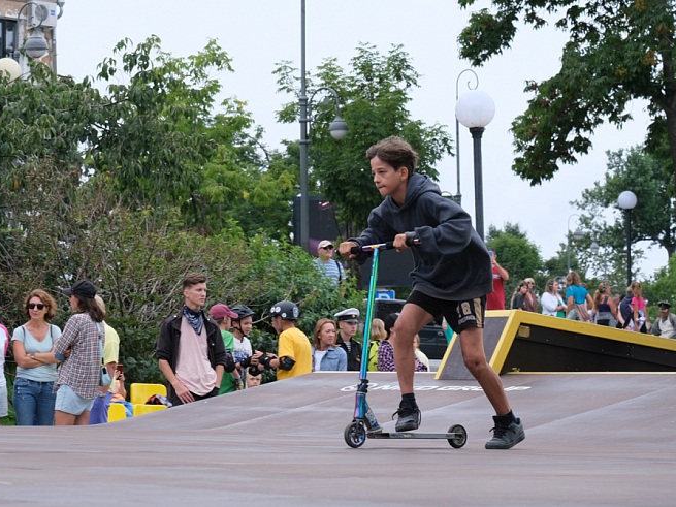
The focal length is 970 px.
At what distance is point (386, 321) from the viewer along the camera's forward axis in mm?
11944

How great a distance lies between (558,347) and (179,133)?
11764 mm

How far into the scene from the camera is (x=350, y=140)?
33.2 m

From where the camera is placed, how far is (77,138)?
18186 millimetres

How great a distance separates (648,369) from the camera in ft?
36.1

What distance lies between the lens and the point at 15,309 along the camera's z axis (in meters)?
13.3

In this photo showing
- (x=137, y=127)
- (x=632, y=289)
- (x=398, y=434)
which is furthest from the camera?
(x=632, y=289)

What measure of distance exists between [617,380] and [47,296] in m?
5.02

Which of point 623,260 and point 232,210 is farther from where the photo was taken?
point 623,260

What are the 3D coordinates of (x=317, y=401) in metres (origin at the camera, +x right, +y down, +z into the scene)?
(-0.18, 1.32, 8.66)

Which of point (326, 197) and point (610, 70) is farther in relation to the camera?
point (326, 197)

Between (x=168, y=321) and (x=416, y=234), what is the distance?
13.6 feet

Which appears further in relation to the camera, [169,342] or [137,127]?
[137,127]

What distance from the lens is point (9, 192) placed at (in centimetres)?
1500

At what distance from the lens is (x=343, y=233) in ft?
130

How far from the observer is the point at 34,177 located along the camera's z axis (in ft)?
47.1

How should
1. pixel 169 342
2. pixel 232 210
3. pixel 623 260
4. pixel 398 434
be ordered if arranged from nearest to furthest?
pixel 398 434 → pixel 169 342 → pixel 232 210 → pixel 623 260

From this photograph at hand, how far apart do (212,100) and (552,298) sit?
16921 millimetres

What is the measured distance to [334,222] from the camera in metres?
38.2

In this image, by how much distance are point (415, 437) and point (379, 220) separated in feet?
4.12

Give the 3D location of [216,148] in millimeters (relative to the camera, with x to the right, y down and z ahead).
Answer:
(-2810, -2429, 22332)

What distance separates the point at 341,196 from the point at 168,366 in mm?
24958

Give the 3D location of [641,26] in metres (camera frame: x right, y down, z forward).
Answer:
(7.37, -5.51, 23.61)
